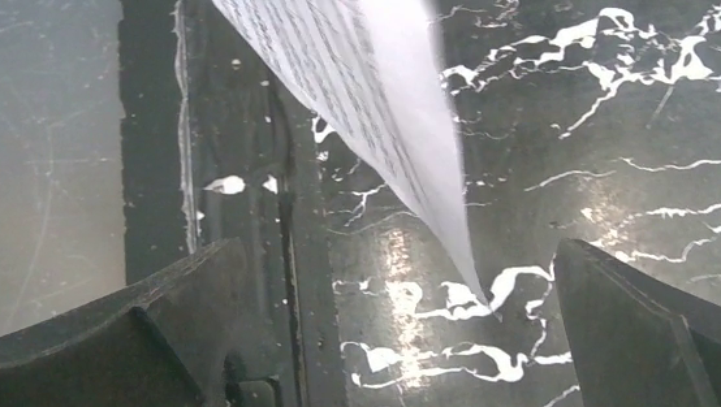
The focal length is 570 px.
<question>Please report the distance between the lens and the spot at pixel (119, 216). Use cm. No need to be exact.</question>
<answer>approximately 42 centimetres</answer>
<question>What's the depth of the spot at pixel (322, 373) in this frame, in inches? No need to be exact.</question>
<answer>approximately 14 inches</answer>
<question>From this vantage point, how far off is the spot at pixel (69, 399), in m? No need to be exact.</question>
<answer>approximately 0.08 metres</answer>
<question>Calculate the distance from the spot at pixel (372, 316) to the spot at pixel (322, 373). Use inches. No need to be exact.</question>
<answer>approximately 2 inches</answer>
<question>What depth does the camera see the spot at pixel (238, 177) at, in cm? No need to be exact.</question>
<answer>approximately 40 centimetres</answer>
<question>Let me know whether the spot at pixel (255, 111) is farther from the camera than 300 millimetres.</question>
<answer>yep</answer>
